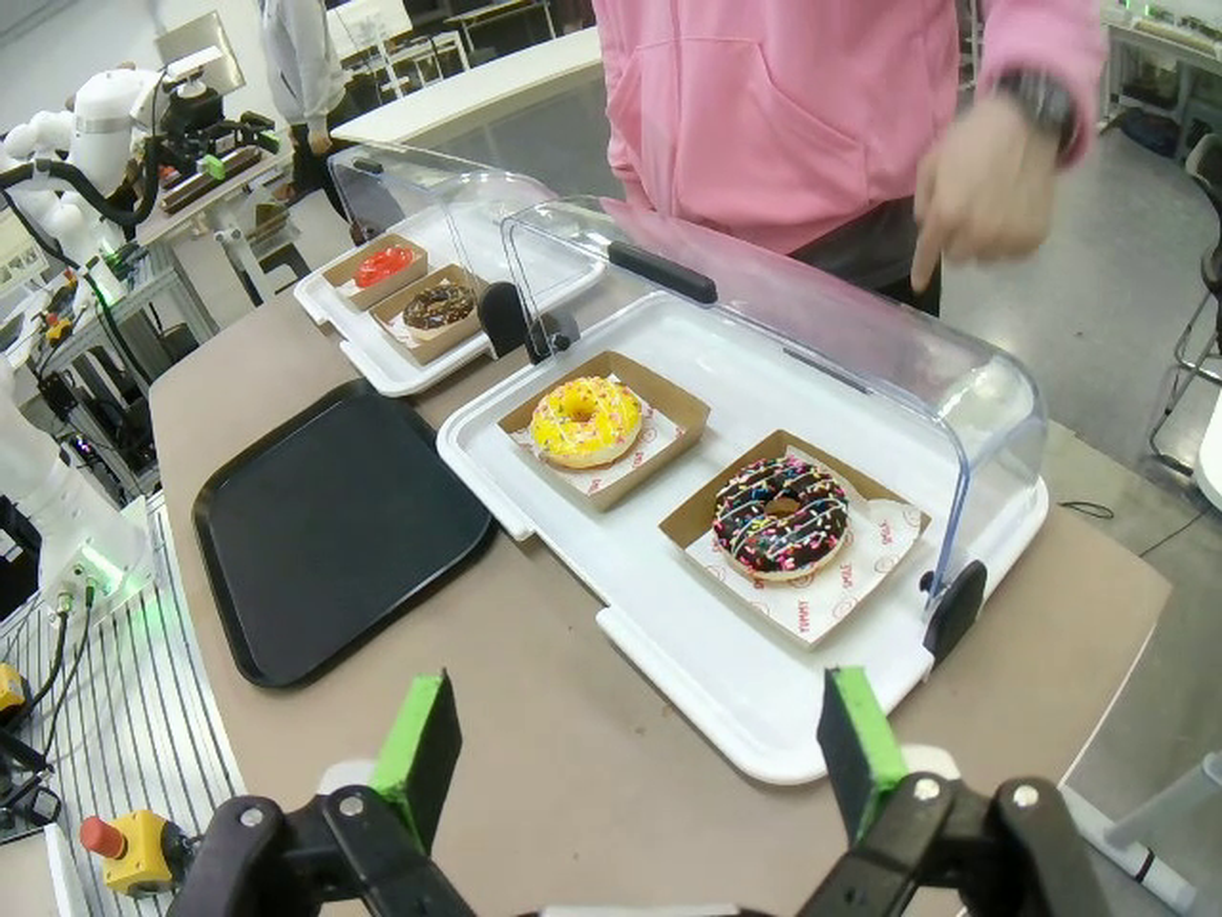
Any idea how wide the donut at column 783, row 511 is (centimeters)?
9.0 cm
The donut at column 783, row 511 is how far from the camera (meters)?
0.447 m
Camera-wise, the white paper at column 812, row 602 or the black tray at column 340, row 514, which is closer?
the white paper
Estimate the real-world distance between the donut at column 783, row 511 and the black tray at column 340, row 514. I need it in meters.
0.403 m
